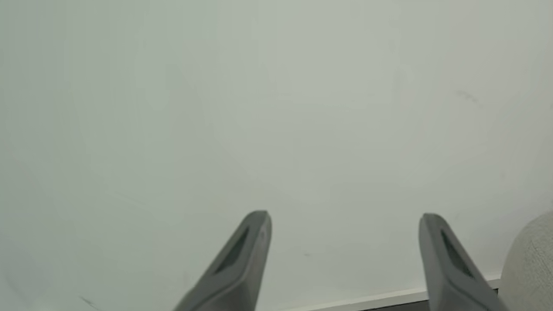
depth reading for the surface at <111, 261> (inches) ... 32.5
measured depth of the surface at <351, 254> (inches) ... 27.4
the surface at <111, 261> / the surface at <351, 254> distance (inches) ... 19.2
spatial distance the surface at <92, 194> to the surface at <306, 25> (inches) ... 20.2
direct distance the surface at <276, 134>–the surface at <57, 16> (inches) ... 15.4
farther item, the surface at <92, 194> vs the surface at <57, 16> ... surface at <92, 194>
